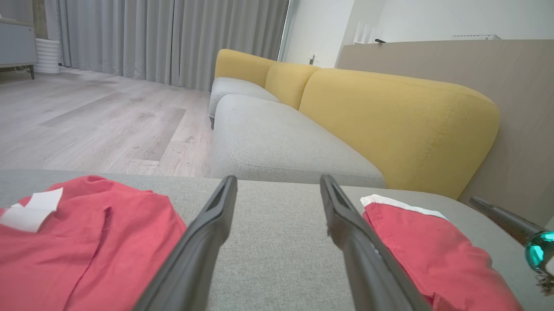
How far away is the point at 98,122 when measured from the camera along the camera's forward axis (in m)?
1.347

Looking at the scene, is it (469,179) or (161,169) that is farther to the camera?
(161,169)

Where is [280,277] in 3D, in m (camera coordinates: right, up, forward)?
(0.004, -0.115, 0.214)

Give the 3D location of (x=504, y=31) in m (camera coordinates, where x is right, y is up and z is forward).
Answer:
(1.043, 0.612, 0.891)

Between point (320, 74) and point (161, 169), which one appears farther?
point (320, 74)

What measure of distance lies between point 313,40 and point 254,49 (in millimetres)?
1329

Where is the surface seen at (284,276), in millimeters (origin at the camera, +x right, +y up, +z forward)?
(7, -115, 216)

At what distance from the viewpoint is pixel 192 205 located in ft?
0.941

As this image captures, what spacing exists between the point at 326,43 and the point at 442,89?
156.1 centimetres

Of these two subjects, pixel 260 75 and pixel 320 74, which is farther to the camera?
pixel 260 75

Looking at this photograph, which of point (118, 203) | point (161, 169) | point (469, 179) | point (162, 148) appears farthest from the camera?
point (162, 148)

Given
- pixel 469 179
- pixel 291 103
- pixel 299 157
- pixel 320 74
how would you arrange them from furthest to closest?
1. pixel 291 103
2. pixel 320 74
3. pixel 469 179
4. pixel 299 157

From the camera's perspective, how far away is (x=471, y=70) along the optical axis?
82.7cm

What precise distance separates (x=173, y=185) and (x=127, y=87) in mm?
2757

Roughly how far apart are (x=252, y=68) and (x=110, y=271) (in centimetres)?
269.7

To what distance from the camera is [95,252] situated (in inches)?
6.20

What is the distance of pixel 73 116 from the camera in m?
1.330

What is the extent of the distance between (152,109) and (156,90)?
87.8 centimetres

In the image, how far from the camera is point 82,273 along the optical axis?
14.4cm

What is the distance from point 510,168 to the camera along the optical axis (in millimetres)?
684

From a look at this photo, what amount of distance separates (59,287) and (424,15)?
6.284 feet

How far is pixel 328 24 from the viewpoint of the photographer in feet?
6.305

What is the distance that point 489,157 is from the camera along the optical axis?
2.430 feet
